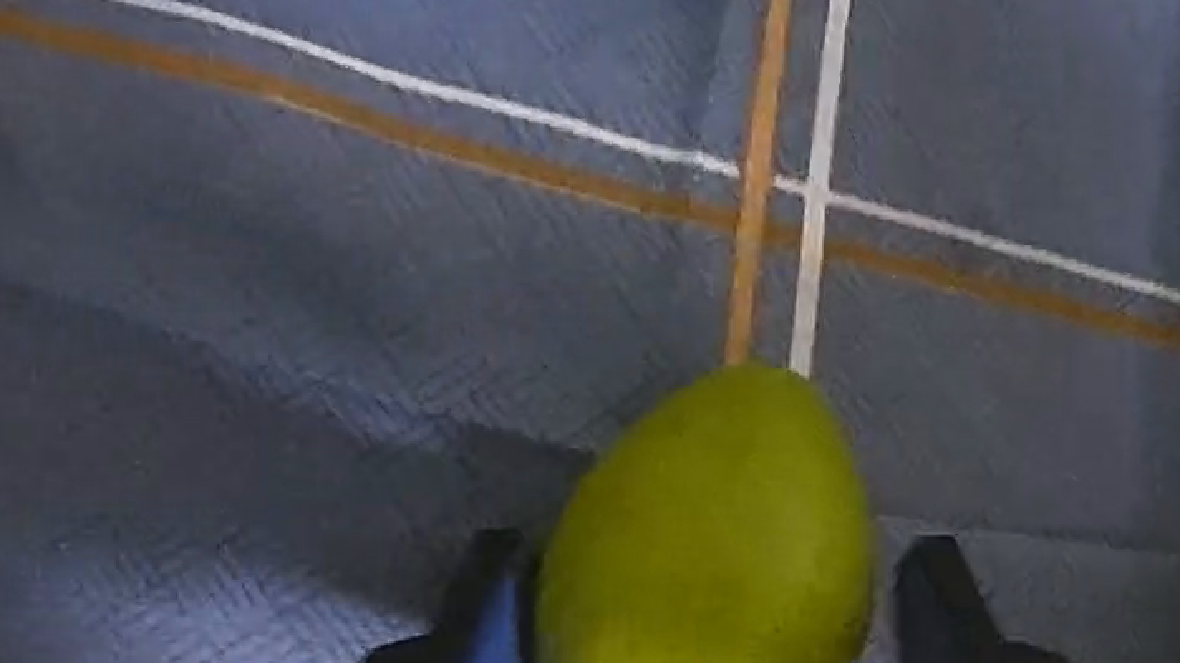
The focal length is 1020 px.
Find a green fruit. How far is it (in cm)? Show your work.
Pixel: (706, 575)
Opposite edges: (569, 504), (858, 649)
Size in the image = sqrt((858 - 569)**2 + (649 - 504)**2) = 323 px
True size ~ 3.5 cm
Depth = focal length * true size / size in the image = 1020 * 3.5 / 323 = 11.1 cm
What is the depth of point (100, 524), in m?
0.11
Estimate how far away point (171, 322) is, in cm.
11.7
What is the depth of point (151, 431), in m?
0.12
